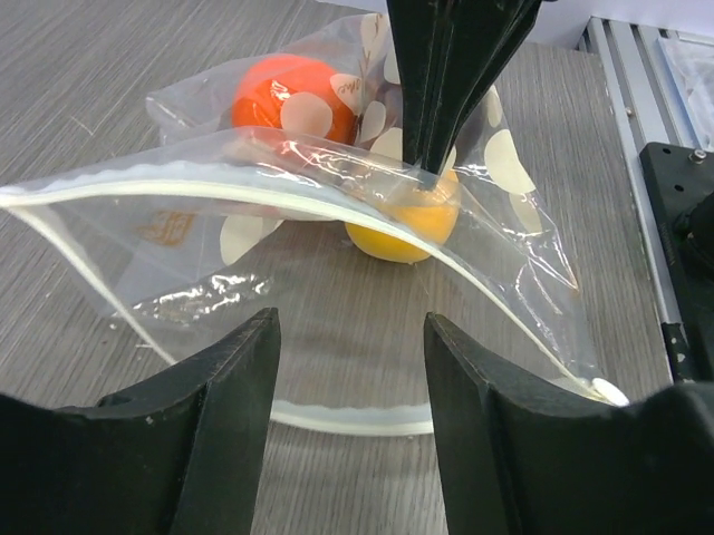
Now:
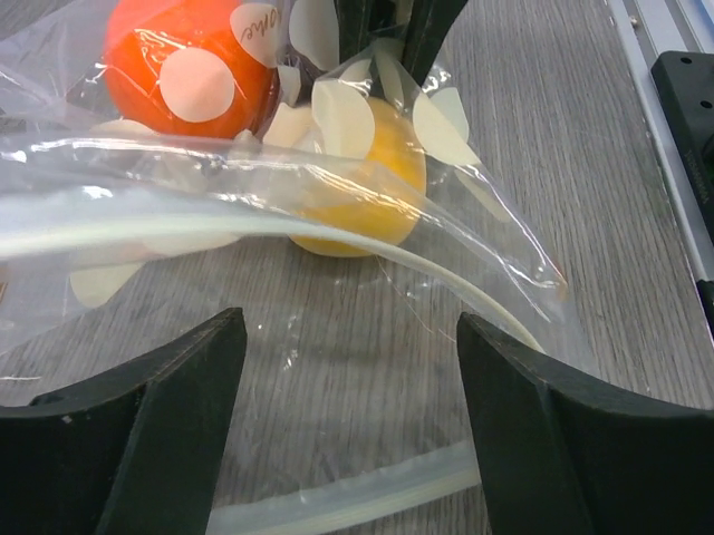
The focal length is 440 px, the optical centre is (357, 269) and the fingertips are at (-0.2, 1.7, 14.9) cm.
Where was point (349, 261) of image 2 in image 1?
[395, 265]
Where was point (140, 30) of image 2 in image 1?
[271, 80]
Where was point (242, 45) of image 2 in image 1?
[338, 96]
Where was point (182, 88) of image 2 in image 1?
[296, 116]
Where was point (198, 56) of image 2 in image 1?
[310, 97]
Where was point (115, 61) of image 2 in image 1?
[249, 99]
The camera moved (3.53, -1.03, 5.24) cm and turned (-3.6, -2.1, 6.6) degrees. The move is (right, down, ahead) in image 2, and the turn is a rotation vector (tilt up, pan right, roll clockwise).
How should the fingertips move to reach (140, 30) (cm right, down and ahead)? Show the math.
In image 1: (271, 80)
Lens distortion: small
Without the rotation = (271, 80) rotated by (3.6, 2.1, -6.6) degrees = (262, 59)
Parallax in x = 262 − 140 = 122 px
Pixels from centre = 262 − 357 = -95 px
Depth = (focal length × move right − pixels from centre × move ahead) / parallax = (440 × 3.53 − (-95) × 5.24) / 122 = (1553.2 − (-497.8)) / 122 = 2051 / 122 = 16.8 cm
Right of the camera ≈ -8.4 cm
Down from the camera ≈ -9.3 cm
Offset = (right, down, depth) − fingertips = (-8.4, -9.3, 16.8) − (-0.2, 1.7, 14.9) = (-8.2, -11.0, 1.9) cm
Between the fingers? no
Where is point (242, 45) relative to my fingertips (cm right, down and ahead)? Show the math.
In image 1: (338, 96)
Lens distortion: small
Without the rotation = (338, 96) rotated by (3.6, 2.1, -6.6) degrees = (332, 66)
Parallax in x = 332 − 242 = 90 px
Pixels from centre = 332 − 357 = -25 px
Depth = (focal length × move right − pixels from centre × move ahead) / parallax = (440 × 3.53 − (-25) × 5.24) / 90 = (1553.2 − (-131)) / 90 = 1684.2 / 90 = 18.7 cm
Right of the camera ≈ -4.9 cm
Down from the camera ≈ -9.7 cm
Offset = (right, down, depth) − fingertips = (-4.9, -9.7, 18.7) − (-0.2, 1.7, 14.9) = (-4.7, -11.4, 3.8) cm
Between the fingers? no
